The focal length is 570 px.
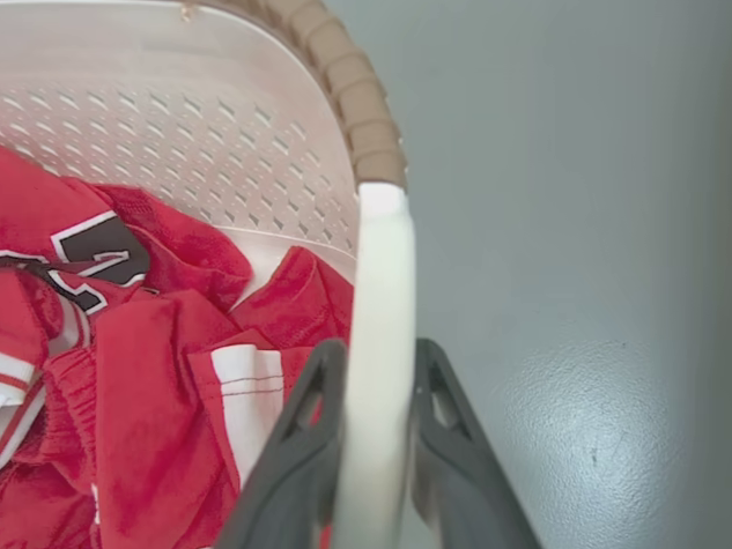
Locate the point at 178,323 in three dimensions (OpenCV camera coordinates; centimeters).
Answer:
(-7.6, 2.0, 22.8)

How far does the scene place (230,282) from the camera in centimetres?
25.6

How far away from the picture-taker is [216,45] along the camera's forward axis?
154 mm

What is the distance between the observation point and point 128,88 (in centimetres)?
18.4

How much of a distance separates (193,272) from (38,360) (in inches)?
2.79

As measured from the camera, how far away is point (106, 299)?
9.40 inches

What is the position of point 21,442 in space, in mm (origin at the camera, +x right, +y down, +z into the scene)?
(-136, 66, 216)

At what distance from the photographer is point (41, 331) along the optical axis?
0.217 m

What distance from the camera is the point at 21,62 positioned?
0.579ft

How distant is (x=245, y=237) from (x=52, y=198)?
8.2 cm

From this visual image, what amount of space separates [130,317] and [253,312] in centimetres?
5.1

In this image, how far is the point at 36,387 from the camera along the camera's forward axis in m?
0.219

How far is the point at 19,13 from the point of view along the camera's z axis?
6.21 inches

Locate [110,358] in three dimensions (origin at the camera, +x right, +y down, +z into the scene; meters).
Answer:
(-0.095, 0.032, 0.207)

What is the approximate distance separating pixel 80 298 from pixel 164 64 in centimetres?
11.5

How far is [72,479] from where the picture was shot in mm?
215

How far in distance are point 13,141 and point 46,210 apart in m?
0.028
